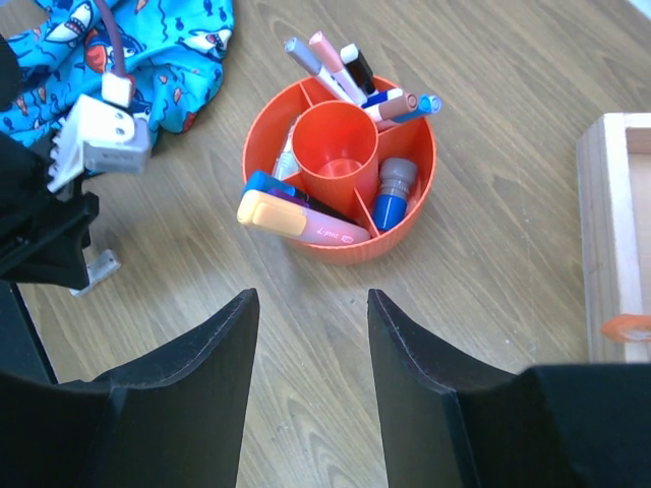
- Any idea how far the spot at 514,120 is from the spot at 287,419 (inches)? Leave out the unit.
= 14
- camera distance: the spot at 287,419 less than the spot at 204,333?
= no
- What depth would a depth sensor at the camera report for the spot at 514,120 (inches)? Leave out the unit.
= 16
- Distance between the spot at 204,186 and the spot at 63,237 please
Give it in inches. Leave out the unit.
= 6
